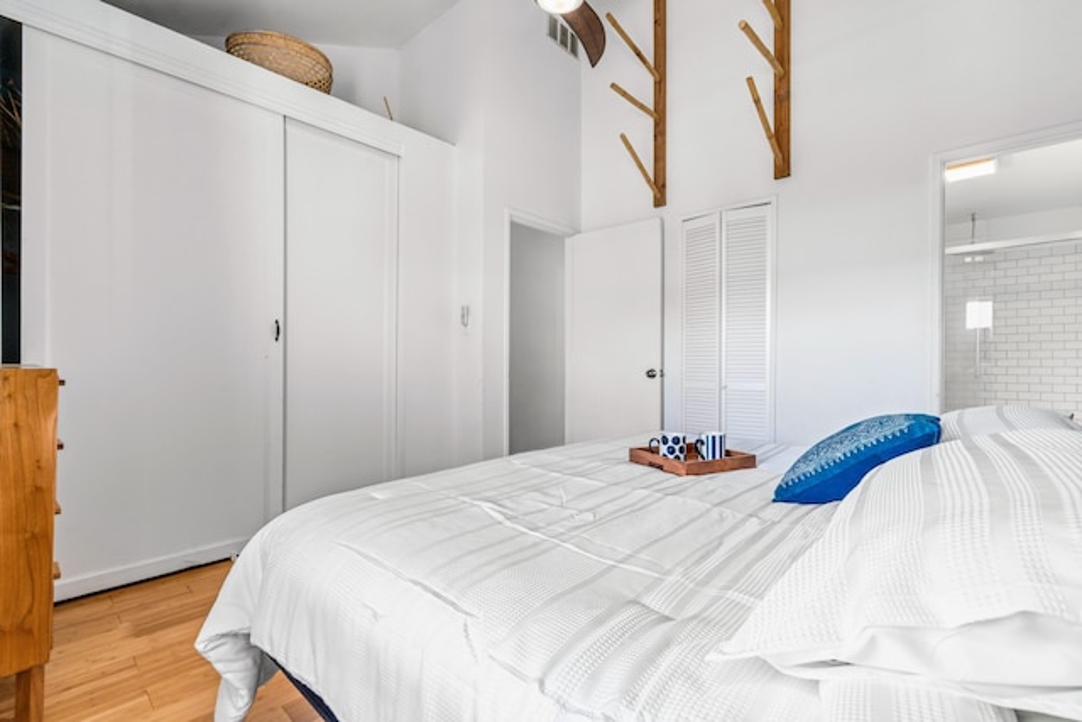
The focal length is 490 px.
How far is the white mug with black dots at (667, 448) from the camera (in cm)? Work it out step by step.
Edge pixels: (647, 446), (687, 446)
True span ≈ 13.0 cm
Apparent span = 687 − 647 = 40 px
Depth = focal length × true span / apparent span = 490 × 13.0 / 40 = 159.2 cm
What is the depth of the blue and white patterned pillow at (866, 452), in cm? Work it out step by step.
Edge pixels: (777, 502), (928, 414)
True span ≈ 40.8 cm
Apparent span = √((928 − 777)² + (502 − 414)²) = 175 px
Depth = focal length × true span / apparent span = 490 × 40.8 / 175 = 114.2 cm
